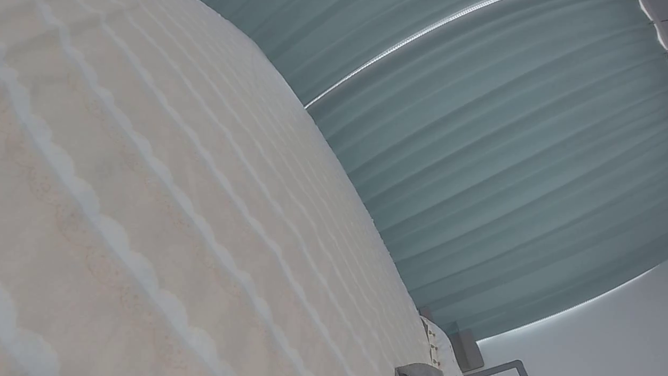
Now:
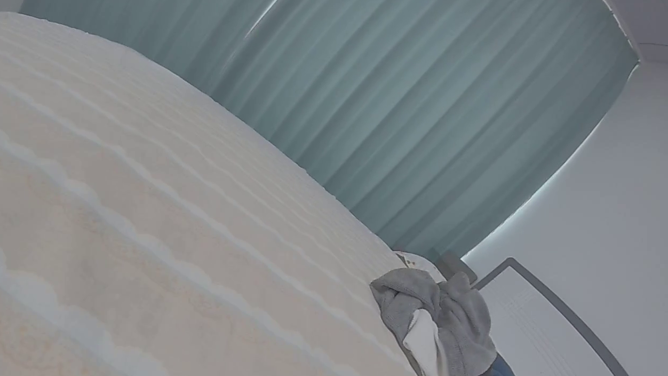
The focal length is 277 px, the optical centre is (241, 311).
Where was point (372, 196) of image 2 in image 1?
[418, 258]
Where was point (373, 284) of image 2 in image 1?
[398, 369]
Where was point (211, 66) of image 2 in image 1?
[319, 82]
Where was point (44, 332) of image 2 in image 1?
out of view
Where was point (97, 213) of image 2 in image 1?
[275, 334]
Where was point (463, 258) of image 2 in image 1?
[478, 342]
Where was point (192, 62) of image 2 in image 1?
[303, 71]
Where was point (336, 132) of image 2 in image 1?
[411, 188]
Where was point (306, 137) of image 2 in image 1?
[382, 183]
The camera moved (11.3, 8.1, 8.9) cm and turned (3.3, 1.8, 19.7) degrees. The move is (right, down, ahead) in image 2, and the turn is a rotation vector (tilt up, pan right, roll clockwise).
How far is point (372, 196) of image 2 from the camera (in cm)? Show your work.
In image 1: (418, 258)
Lens distortion: too large to triangulate
Estimated depth: about 135.5 cm
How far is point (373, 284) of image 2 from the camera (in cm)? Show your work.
In image 1: (398, 369)
Lens distortion: too large to triangulate
Estimated depth: about 43.5 cm
